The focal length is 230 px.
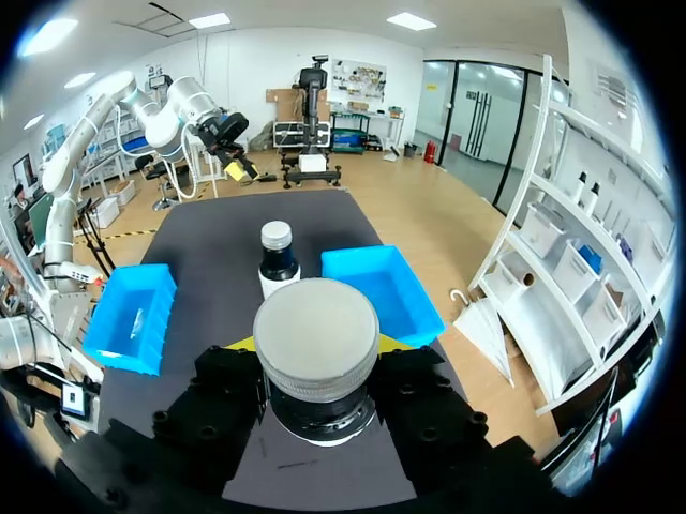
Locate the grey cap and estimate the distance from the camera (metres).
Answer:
(316, 344), 0.066 metres

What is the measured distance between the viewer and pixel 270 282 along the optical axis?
12.45 inches

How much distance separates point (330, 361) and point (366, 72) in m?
4.834

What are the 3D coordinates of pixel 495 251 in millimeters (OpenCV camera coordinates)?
(1097, 2, 1218)

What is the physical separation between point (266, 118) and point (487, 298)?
166.42 inches

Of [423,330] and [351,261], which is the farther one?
[351,261]

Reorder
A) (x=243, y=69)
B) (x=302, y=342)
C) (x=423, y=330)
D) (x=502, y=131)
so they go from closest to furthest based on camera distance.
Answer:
(x=302, y=342) → (x=423, y=330) → (x=502, y=131) → (x=243, y=69)

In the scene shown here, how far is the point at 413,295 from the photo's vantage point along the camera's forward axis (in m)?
0.423

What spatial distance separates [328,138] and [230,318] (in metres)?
3.702

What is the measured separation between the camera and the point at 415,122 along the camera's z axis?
4.230 m

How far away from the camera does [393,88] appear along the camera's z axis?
11.937 ft

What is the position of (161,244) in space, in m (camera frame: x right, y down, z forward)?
(-0.493, -0.018, 0.528)

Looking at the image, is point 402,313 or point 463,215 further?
point 463,215

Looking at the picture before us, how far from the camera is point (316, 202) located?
2.497 ft

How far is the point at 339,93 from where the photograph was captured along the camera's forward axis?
3.573m

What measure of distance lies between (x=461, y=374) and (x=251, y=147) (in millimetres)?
4301

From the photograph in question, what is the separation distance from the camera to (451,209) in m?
2.514

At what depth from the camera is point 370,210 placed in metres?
2.295
